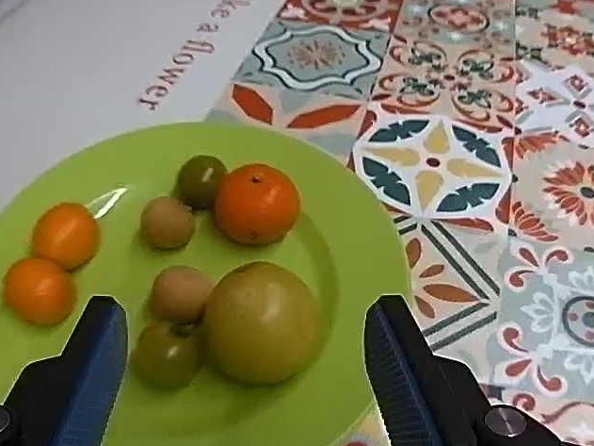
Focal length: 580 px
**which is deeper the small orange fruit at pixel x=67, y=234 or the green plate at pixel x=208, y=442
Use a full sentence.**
From the camera's viewpoint, the farther of the small orange fruit at pixel x=67, y=234 and the green plate at pixel x=208, y=442 is the small orange fruit.

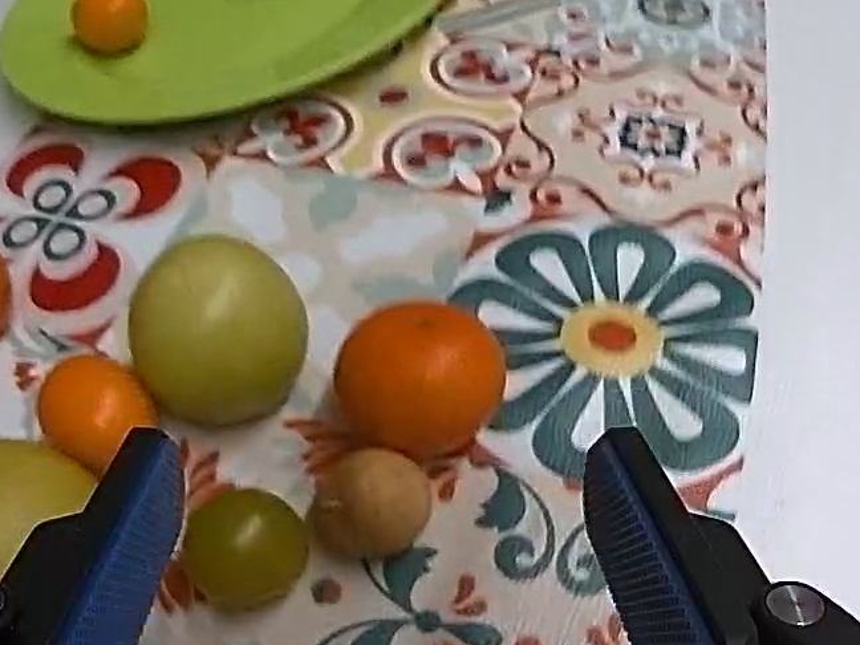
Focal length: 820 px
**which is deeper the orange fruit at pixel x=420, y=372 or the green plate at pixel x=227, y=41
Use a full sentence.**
From the camera's viewpoint, the farther of the orange fruit at pixel x=420, y=372 and the green plate at pixel x=227, y=41 is the green plate.

